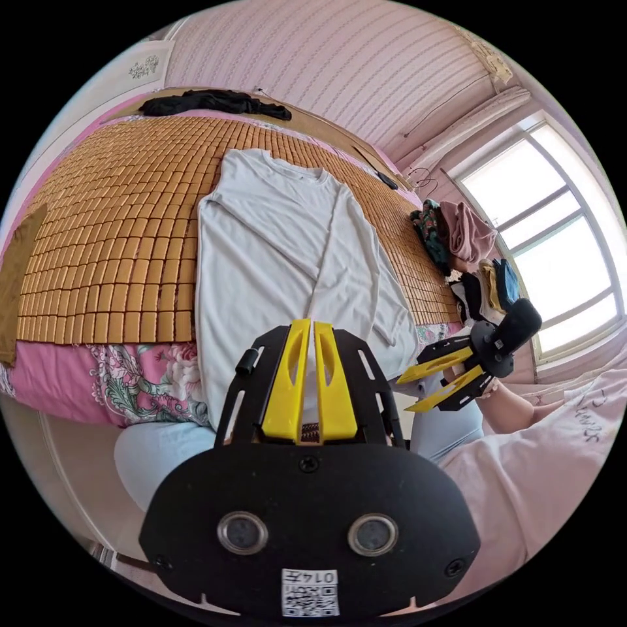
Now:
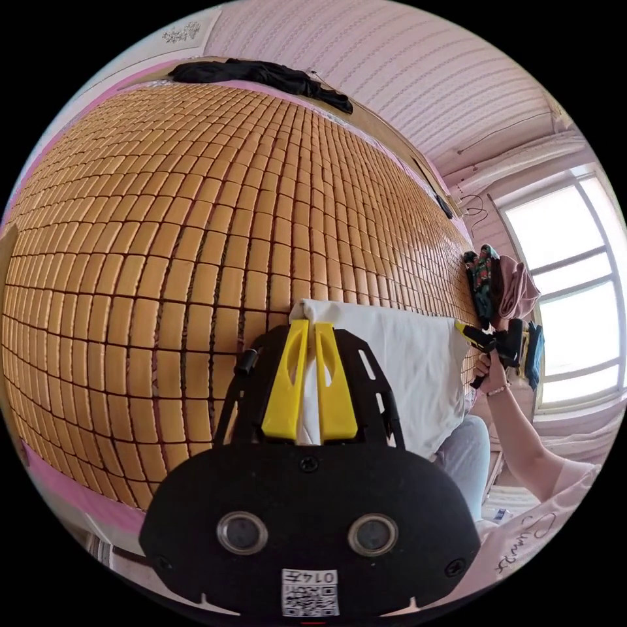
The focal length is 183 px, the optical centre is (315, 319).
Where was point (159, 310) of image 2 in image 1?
[146, 224]
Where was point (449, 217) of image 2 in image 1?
[392, 188]
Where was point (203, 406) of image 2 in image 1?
[158, 264]
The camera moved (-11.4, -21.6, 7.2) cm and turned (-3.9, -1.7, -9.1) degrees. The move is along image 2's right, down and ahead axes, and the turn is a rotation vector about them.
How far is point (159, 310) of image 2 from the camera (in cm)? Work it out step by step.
In image 1: (146, 224)
Lens distortion: too large to triangulate
Depth by eye ~ 13.3 cm
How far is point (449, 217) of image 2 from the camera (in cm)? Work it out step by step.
In image 1: (392, 188)
Lens distortion: too large to triangulate
Depth by eye ~ 79.1 cm
